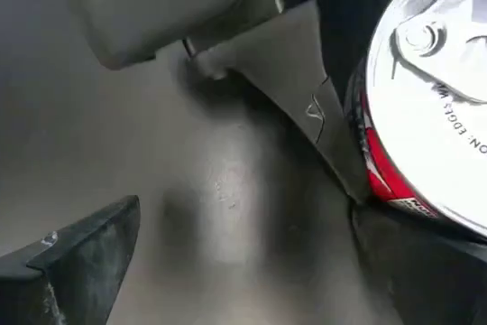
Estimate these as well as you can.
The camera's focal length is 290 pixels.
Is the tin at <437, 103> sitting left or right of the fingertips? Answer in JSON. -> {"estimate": "right"}
